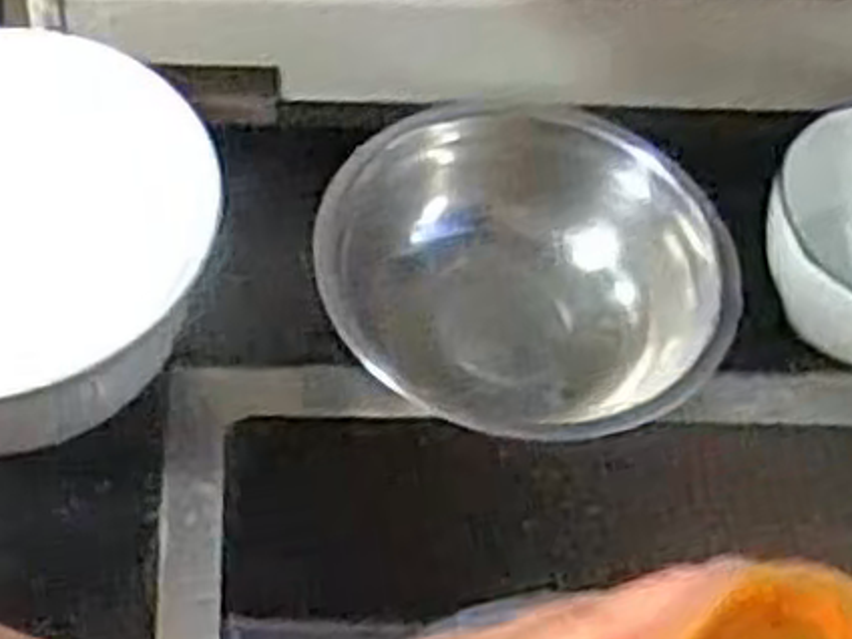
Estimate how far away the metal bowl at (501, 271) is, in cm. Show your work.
Edge pixels: (312, 271), (740, 271)
True size ≈ 17.5 cm
Size in pixels = 740 - 312 = 428 px
Focal length ≈ 1420 px
Distance from the camera = focal length * true size / size in pixels = 1420 * 17.5 / 428 = 58.1 cm
